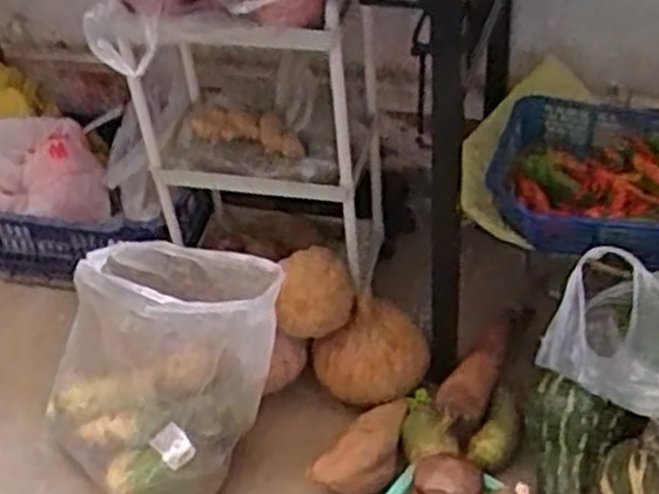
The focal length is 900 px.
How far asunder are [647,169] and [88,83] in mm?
971

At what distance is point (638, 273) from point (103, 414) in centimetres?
66.5

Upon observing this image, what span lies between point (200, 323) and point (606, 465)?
1.581 ft

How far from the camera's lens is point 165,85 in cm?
135.0

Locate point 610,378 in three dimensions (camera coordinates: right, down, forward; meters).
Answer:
(0.253, 0.119, 0.831)

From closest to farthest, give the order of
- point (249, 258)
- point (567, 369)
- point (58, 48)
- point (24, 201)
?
point (567, 369) < point (249, 258) < point (24, 201) < point (58, 48)

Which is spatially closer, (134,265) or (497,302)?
(134,265)

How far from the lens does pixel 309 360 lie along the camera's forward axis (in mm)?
1197

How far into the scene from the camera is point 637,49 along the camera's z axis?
3.876ft

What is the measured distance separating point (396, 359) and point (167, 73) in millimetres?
538

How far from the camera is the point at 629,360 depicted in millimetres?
838

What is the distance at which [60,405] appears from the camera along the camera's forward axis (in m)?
1.17

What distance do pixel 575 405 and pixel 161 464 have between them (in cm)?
49.8

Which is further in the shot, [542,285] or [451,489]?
[542,285]

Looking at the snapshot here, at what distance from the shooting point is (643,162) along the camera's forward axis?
1.05 meters

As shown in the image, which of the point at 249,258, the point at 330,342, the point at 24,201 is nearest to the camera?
the point at 249,258

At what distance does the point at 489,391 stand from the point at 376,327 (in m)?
0.18

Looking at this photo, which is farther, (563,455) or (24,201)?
(24,201)

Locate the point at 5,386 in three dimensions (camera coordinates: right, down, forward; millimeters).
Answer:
(-475, 205, 1297)

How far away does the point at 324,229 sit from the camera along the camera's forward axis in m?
1.41

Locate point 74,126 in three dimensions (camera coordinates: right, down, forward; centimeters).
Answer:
(-40.1, -19.0, 138.9)

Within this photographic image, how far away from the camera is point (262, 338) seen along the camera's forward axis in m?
1.06

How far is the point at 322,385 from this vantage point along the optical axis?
4.020ft
